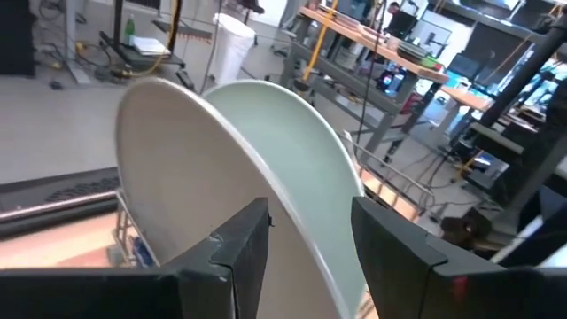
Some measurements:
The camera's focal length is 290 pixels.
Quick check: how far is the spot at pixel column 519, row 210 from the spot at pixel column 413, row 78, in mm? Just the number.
1733

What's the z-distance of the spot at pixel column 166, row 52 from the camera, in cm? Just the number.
275.6

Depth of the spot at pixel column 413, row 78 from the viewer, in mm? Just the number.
2008

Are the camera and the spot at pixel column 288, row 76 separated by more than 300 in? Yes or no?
No.

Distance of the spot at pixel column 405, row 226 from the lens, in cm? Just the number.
8.0

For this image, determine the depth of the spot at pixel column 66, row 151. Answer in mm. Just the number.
1611

